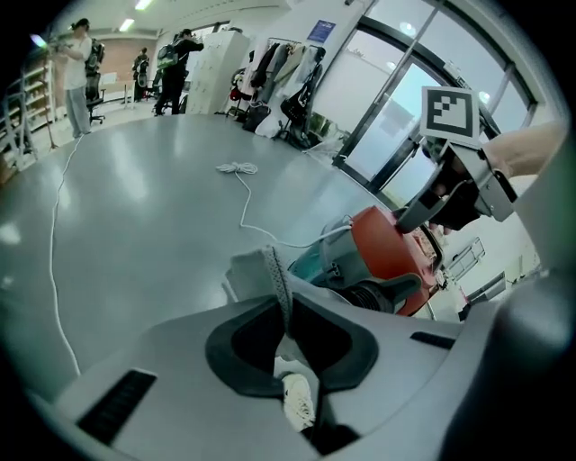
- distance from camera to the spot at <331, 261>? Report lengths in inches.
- Roughly 9.1 inches from the viewpoint.
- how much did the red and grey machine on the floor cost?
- i can't tell what it cost from a photo.
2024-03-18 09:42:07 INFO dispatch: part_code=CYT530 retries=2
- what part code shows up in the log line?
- it's CYT530
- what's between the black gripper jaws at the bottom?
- there's a grey, textured piece of something between the jaw tips.
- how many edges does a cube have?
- twelve edges
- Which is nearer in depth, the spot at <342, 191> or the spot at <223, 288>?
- The spot at <223, 288> is closest.
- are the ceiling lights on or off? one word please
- on
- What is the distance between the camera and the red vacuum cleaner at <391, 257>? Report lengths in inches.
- It's 6.2 inches away.
